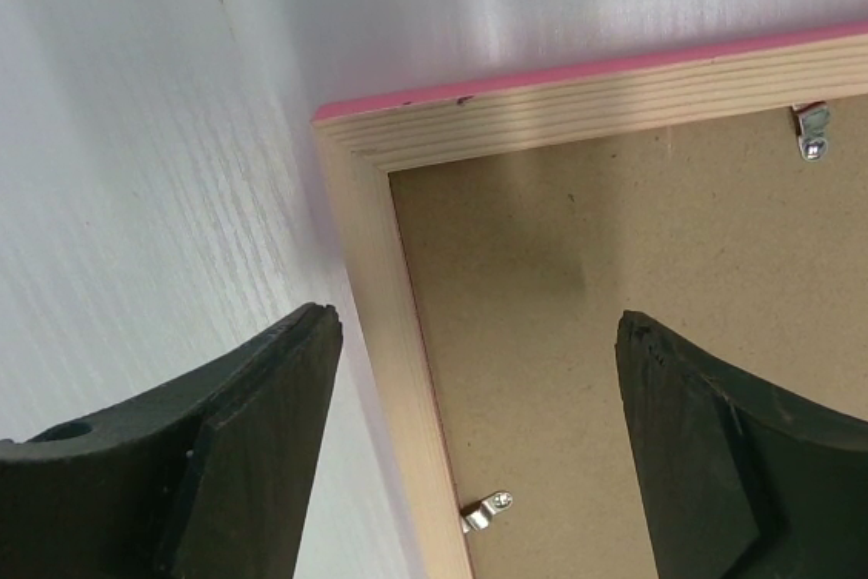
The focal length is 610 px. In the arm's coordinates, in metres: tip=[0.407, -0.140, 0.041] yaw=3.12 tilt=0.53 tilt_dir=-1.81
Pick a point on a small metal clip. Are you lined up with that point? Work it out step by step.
Small metal clip: at (476, 519)
Going straight down, the gripper lands at: (471, 303)
Error right in the image ≈ 0.002 m
Error up in the image ≈ -0.075 m
Image right, in the arm's axes = (cos(yaw), sin(yaw)) = (cos(3.12), sin(3.12)) = (-1.000, 0.022)
Image up, in the arm's axes = (-sin(yaw), cos(yaw)) = (-0.022, -1.000)
Move = error right × image right + error up × image up = 0.002 × (-1.000, 0.022) + (-0.075) × (-0.022, -1.000) = (0.000, 0.075) m
New position = tip + move = (0.407, -0.140) + (0.000, 0.075) = (0.407, -0.065) m
Length of the move = √(0.000² + 0.075²) = 0.075 m
Lined up (within 0.02 m)? 0.075 ≥ 0.02, so no
